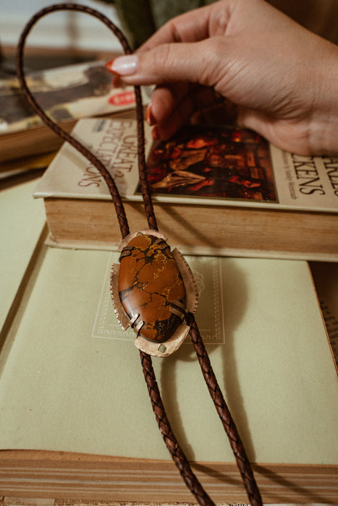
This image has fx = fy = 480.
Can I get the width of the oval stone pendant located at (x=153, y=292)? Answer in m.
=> Roughly 0.041 metres.
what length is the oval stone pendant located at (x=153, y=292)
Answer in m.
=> Roughly 0.063 metres.
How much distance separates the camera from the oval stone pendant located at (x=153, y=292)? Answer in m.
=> Roughly 0.235 metres.
